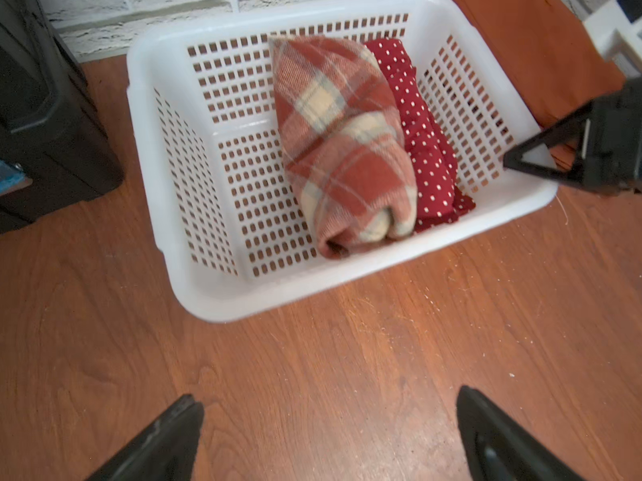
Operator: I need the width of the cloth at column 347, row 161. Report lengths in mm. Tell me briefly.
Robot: About 123 millimetres.
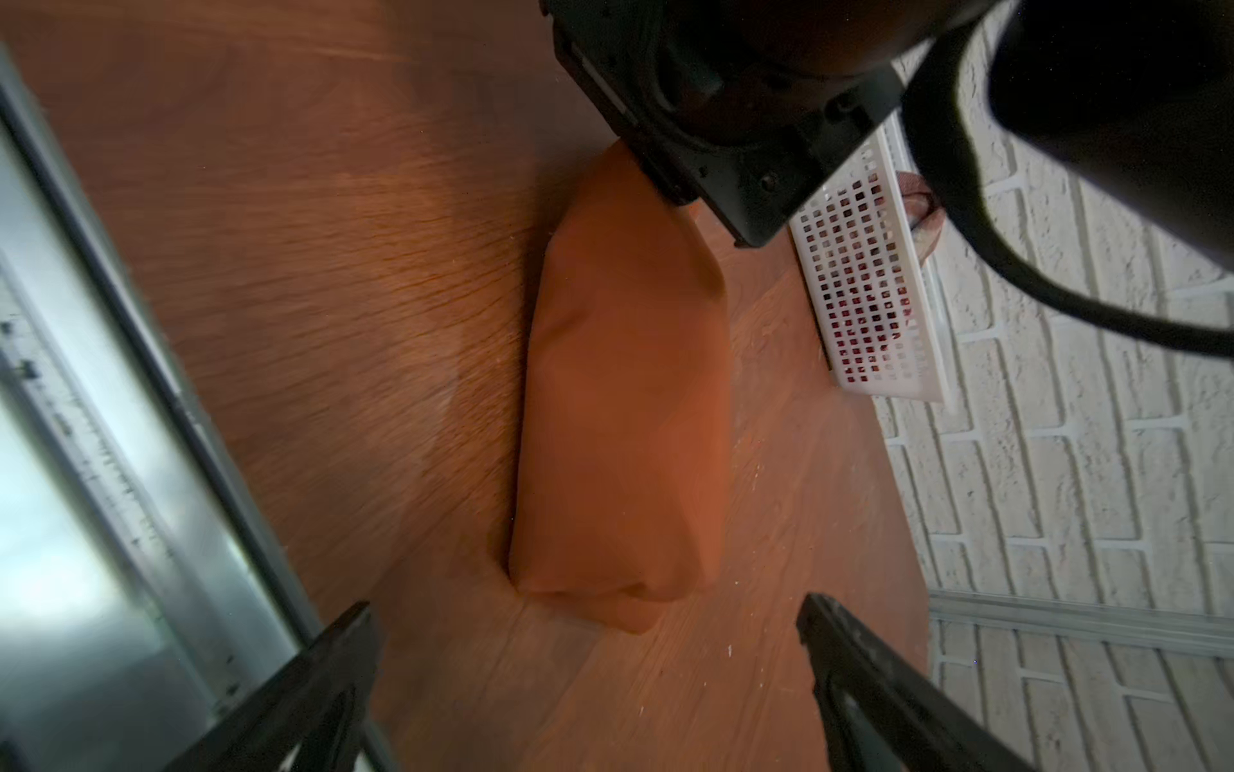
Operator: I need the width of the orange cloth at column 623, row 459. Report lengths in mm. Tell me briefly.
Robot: About 76 millimetres.
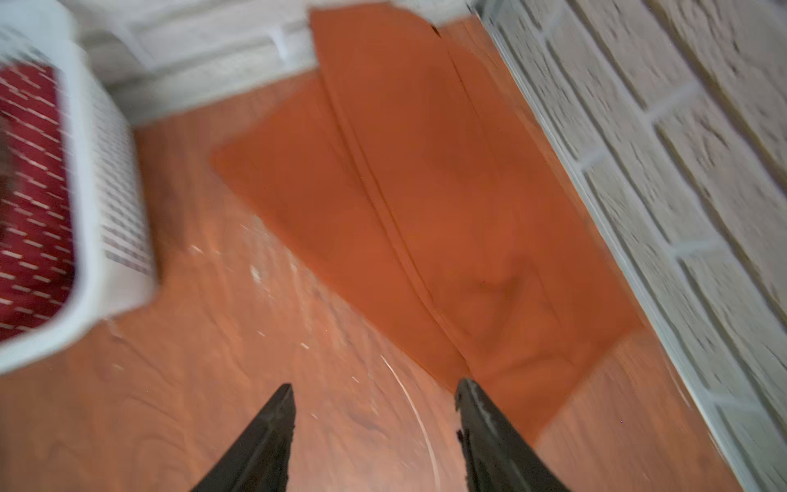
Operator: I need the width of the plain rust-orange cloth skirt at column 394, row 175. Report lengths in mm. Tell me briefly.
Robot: About 281 millimetres.
